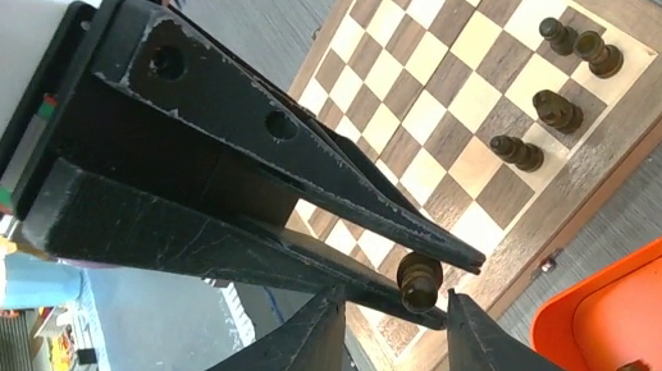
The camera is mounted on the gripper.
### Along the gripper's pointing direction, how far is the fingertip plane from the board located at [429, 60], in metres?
0.240 m

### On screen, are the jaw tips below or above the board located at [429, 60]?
below

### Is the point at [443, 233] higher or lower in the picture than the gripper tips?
higher

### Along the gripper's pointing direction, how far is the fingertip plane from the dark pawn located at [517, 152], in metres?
0.131 m

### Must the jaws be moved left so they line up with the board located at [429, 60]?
no

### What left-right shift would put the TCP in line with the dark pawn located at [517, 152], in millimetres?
right: 65 mm

